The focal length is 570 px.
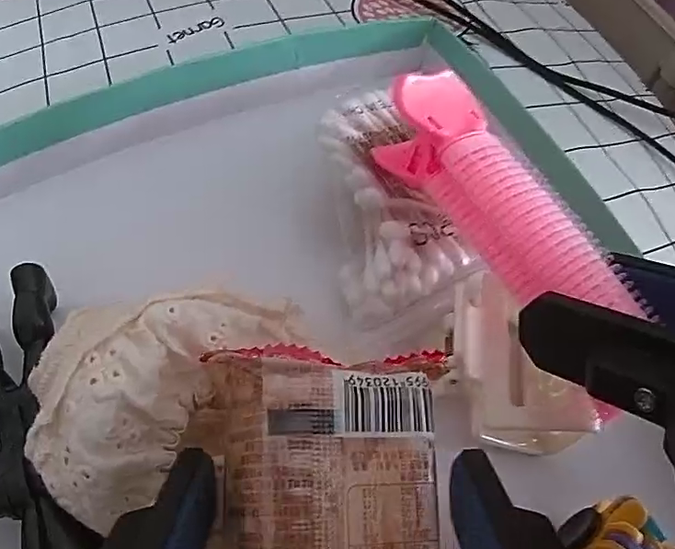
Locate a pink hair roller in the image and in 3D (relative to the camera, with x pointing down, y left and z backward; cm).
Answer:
(514, 201), at (-1.8, -4.4, -13.5)

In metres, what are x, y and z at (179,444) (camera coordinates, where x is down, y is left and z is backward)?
(0.035, 0.033, -0.112)

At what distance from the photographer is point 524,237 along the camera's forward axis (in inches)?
5.19

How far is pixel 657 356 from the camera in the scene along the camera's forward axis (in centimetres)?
9.3

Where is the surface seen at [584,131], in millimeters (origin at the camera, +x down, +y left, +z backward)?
(-70, -118, -246)

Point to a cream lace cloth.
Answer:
[111, 404]

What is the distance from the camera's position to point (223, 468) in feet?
0.344

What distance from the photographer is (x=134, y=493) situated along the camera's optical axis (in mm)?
106

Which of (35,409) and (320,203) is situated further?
(320,203)

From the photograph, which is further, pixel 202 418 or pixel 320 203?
pixel 320 203

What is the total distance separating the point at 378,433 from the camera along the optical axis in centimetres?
10.5

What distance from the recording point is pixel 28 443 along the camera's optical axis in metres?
0.108

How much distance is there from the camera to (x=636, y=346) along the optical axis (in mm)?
97

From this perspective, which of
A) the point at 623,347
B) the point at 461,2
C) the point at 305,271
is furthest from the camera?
the point at 461,2

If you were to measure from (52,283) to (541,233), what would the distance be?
147 millimetres

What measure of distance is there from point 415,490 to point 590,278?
65 mm

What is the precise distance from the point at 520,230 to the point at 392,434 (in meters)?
0.060

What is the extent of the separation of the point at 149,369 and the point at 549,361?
0.087 meters

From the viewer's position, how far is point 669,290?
0.395 ft
